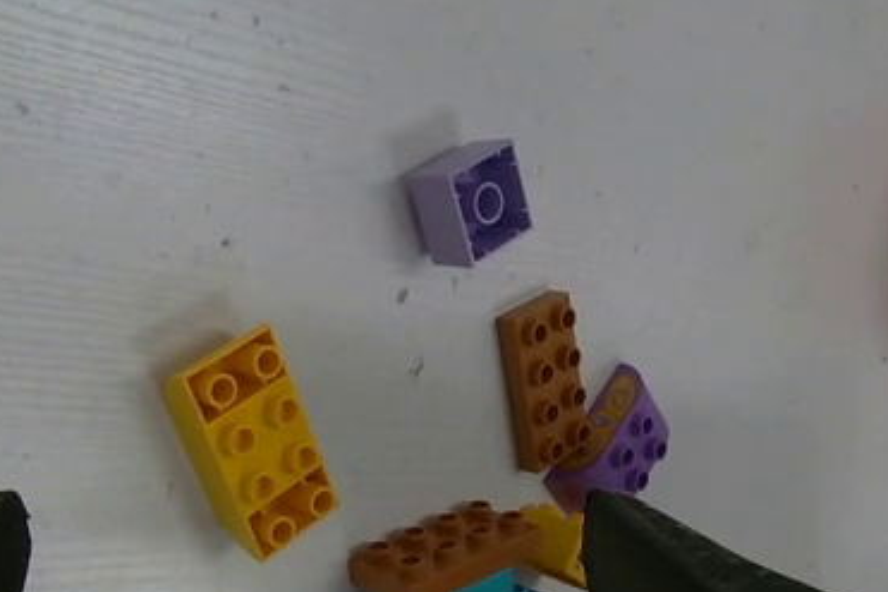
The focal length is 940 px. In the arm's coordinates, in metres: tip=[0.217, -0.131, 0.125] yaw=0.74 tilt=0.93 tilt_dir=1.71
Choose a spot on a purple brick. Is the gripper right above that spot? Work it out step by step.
Purple brick: at (467, 190)
Going straight down, the gripper lands at: (35, 413)
Error right in the image ≈ 0.137 m
Error up in the image ≈ 0.060 m
Image right, in the arm's axes = (cos(yaw), sin(yaw)) = (cos(0.74), sin(0.74)) = (0.738, 0.674)
Image up, in the arm's axes = (-sin(yaw), cos(yaw)) = (-0.674, 0.738)
Move = error right * image right + error up * image up = 0.137 * (0.738, 0.674) + 0.060 * (-0.674, 0.738) = (0.061, 0.137) m
Target = tip + move = (0.217, -0.131) + (0.061, 0.137) = (0.278, 0.006) m
Distance to move = sqrt(0.061^2 + 0.137^2) = 0.150 m
Lined up (within 0.02 m)? 0.150 >= 0.02, so no
